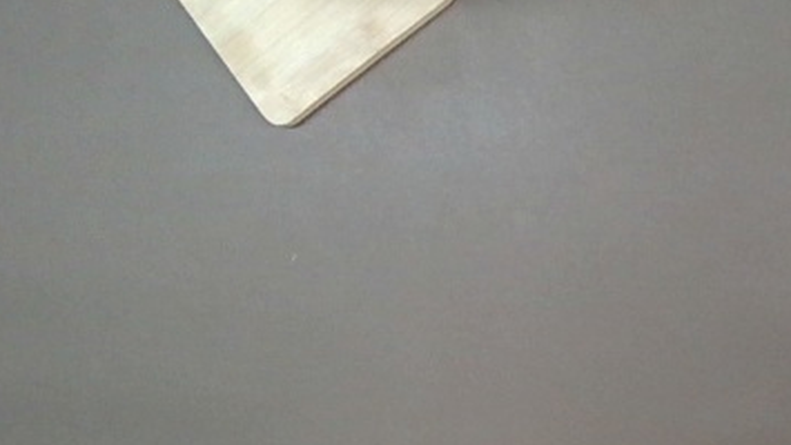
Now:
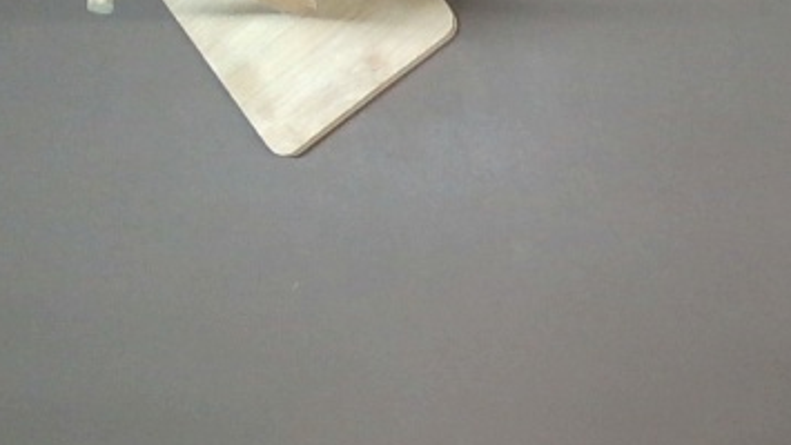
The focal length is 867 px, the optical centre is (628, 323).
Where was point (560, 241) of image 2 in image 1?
[562, 212]
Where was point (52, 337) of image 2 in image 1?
[49, 311]
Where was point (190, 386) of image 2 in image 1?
[189, 360]
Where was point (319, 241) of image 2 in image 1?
[317, 213]
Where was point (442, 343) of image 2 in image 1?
[443, 316]
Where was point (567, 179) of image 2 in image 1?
[568, 148]
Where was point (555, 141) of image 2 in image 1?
[557, 109]
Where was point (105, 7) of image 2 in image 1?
out of view
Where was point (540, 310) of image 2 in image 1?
[542, 282]
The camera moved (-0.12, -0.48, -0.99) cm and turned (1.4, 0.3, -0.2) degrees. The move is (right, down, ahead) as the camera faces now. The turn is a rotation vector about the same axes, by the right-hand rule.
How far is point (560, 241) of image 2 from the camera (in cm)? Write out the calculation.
Match in image 1: (562, 212)
Lens distortion: small
With the camera's turn undone = (562, 212) rotated by (-1.4, -0.3, 0.2) degrees = (558, 233)
Disparity in y = 233 - 241 = -8 px, too small to triangulate
Estimated depth ≈ 60.8 cm
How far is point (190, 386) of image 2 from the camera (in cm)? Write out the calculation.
Match in image 1: (189, 360)
Lens distortion: small
With the camera's turn undone = (189, 360) rotated by (-1.4, -0.3, 0.2) degrees = (183, 380)
Disparity in x = 183 - 190 = -7 px, too small to triangulate
Estimated depth ≈ 63.4 cm
